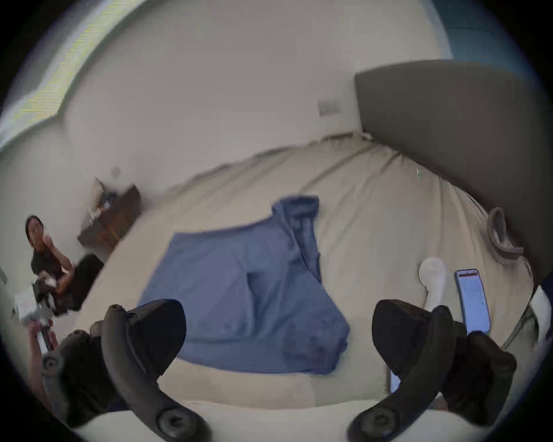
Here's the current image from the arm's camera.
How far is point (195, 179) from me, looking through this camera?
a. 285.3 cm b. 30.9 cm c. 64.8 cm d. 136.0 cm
d
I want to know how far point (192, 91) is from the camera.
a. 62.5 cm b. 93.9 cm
b
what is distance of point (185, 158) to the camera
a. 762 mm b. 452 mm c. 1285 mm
c
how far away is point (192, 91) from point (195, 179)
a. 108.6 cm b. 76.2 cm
b
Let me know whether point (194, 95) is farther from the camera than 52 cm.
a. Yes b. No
a
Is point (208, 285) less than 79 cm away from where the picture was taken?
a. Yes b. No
a
